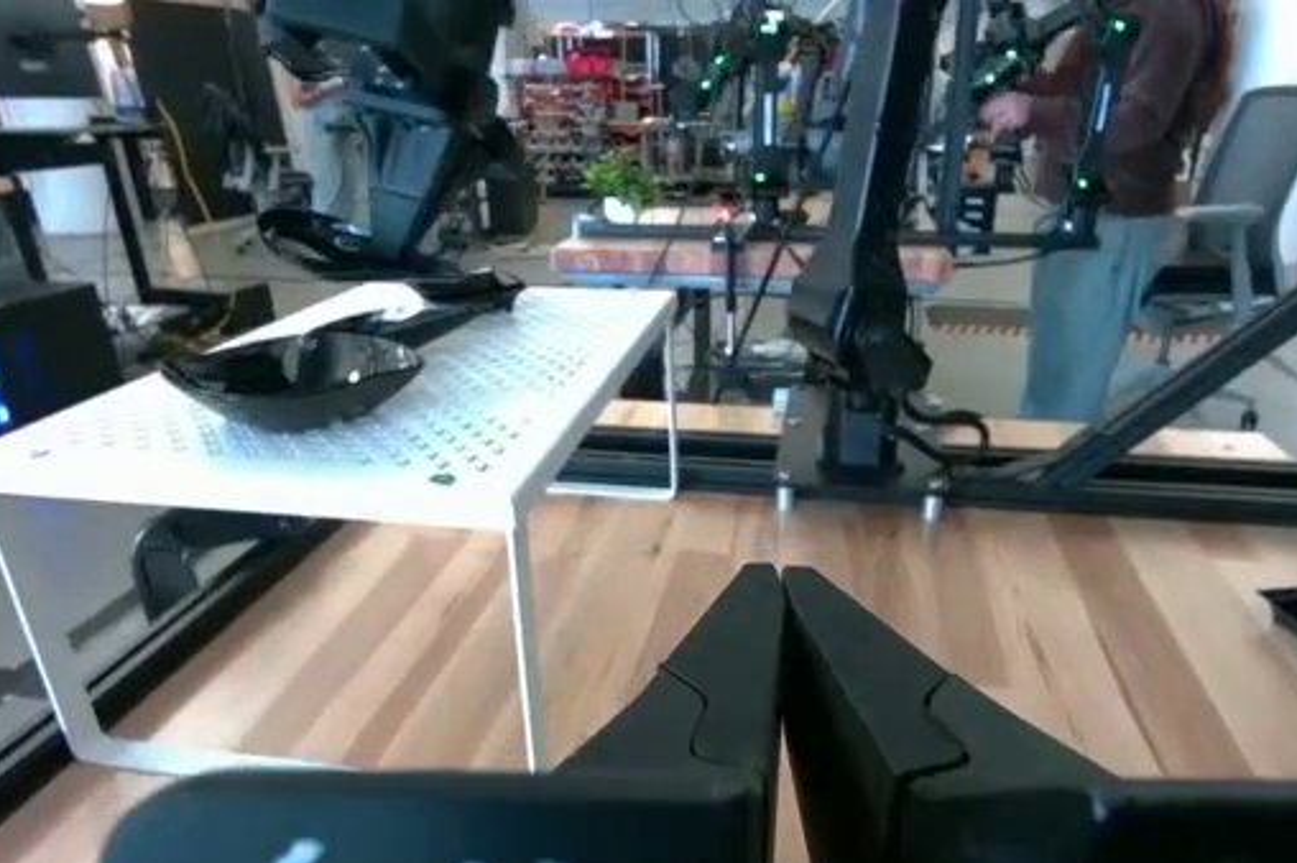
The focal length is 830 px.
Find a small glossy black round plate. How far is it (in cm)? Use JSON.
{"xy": [338, 386], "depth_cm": 33.8}
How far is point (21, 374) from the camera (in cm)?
282.1
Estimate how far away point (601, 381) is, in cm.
40.2
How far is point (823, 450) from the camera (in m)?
0.635
